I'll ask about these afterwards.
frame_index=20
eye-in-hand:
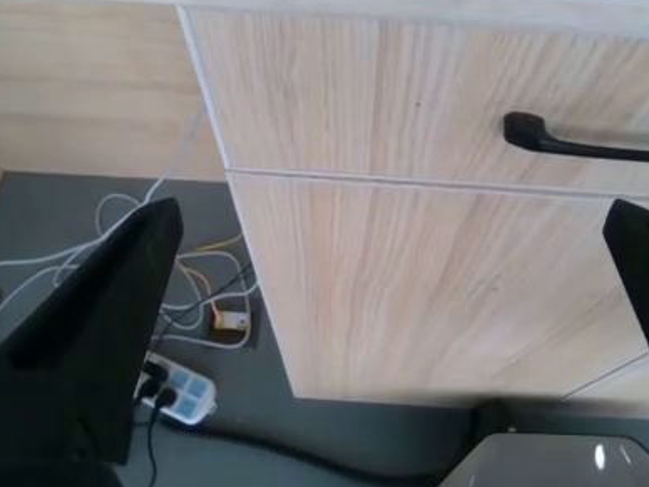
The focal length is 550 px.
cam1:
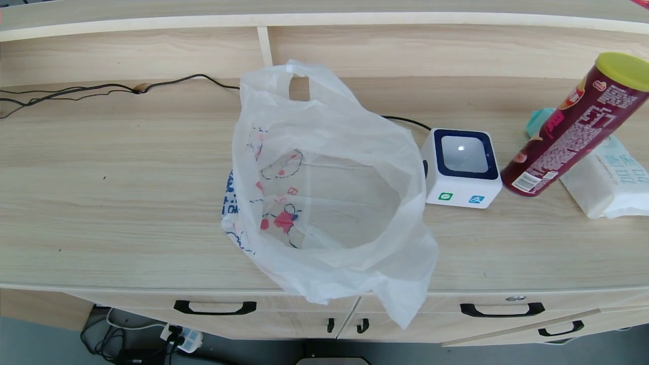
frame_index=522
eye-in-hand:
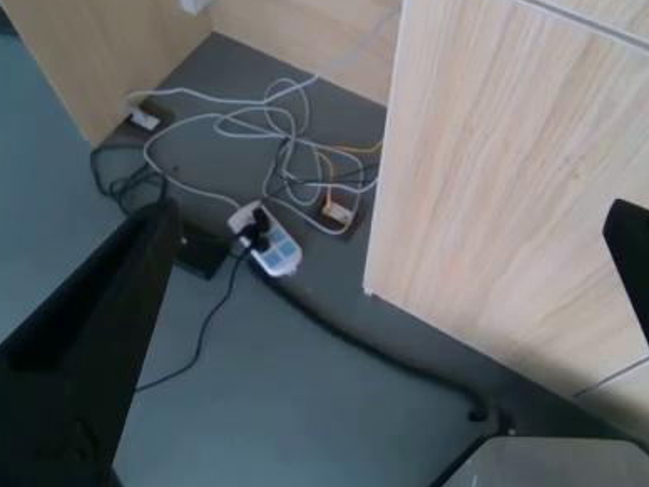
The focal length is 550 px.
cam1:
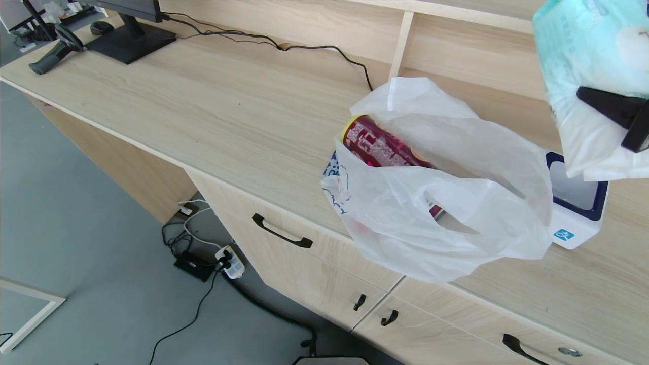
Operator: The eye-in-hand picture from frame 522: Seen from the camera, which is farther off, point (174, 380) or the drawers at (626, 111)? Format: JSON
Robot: {"value": "point (174, 380)"}
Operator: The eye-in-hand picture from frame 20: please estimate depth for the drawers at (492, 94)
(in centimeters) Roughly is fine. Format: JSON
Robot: {"value_cm": 27}
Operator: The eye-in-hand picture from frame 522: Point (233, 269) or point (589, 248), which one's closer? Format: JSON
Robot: {"value": "point (589, 248)"}
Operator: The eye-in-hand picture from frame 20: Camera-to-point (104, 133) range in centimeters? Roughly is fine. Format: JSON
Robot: {"value_cm": 107}
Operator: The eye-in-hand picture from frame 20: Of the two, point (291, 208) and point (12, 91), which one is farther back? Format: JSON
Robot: {"value": "point (12, 91)"}
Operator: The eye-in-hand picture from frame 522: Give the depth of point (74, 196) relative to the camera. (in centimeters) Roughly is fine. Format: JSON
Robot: {"value_cm": 122}
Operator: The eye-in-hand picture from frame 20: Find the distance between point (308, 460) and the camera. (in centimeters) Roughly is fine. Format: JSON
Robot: {"value_cm": 99}
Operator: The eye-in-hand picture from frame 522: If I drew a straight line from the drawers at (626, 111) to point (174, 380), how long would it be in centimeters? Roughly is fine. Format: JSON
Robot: {"value_cm": 88}
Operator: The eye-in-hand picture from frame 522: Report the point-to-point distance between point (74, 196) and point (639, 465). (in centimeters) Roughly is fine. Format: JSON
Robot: {"value_cm": 116}
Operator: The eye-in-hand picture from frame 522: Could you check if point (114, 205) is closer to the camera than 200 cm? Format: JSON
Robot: {"value": true}
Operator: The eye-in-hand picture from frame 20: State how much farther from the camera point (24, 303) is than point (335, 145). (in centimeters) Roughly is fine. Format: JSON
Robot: {"value_cm": 78}
